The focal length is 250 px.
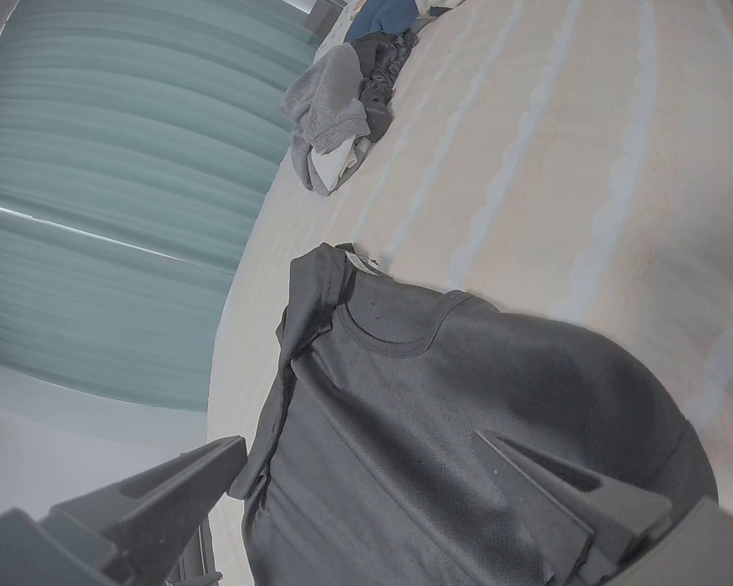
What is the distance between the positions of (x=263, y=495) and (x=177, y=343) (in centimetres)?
189.2

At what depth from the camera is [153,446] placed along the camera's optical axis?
1516 mm

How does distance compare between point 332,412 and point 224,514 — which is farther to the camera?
point 224,514

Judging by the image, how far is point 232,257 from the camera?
152.1 centimetres

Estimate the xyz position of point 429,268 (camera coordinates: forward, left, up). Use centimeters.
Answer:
(18.5, -4.7, 1.9)

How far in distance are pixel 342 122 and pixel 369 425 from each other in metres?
0.334

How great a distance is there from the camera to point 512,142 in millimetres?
148

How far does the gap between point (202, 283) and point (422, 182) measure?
1.750 metres

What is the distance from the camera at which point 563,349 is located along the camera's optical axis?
9.4cm

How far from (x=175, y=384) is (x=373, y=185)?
8.094 feet

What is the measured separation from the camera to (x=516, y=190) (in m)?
0.140

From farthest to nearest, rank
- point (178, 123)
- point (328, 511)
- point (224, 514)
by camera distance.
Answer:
point (178, 123) → point (224, 514) → point (328, 511)

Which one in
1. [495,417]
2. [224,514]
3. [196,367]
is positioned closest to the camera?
[495,417]

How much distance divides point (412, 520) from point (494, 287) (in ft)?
0.503

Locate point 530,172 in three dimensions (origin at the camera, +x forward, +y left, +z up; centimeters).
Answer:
(13.4, -10.4, 7.8)

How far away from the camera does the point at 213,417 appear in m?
0.825

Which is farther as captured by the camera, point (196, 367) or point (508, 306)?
point (196, 367)

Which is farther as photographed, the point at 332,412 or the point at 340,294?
the point at 340,294

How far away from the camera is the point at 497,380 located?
116 millimetres

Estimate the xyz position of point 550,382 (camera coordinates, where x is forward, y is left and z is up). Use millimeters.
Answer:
(94, -85, -39)

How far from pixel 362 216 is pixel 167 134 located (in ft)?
4.948

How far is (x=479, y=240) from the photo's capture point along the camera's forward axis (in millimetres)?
156

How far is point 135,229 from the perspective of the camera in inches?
44.73
